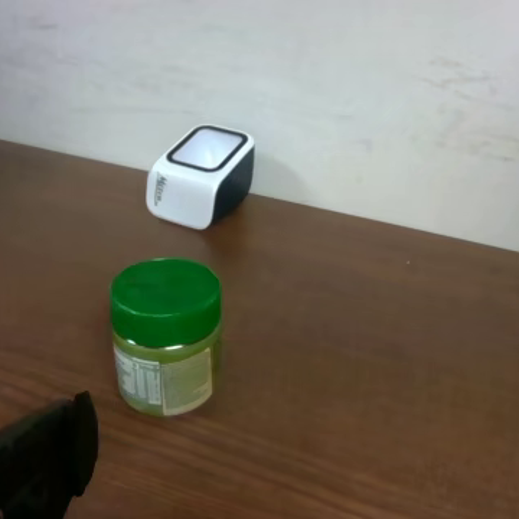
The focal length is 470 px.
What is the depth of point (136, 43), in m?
0.597
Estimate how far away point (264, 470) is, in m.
0.278
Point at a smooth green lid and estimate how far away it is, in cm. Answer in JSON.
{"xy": [167, 287], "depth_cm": 28.3}
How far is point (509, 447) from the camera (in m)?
0.318
